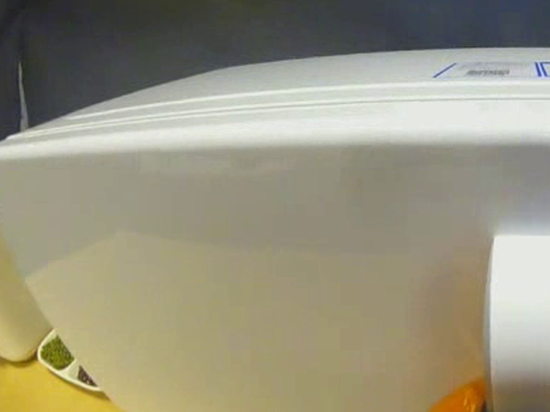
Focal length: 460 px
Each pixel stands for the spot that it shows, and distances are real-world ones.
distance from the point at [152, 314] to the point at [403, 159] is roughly 13.9 cm
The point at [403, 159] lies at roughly 10.5 cm from the camera.
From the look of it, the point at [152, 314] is 19.2 cm from the camera.
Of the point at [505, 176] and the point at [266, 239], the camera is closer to the point at [505, 176].
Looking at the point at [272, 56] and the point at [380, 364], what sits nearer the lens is the point at [380, 364].
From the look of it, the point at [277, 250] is 13.7 cm from the camera.
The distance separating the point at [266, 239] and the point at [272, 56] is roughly 55.6 cm.
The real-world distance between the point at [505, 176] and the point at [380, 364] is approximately 8.5 cm.
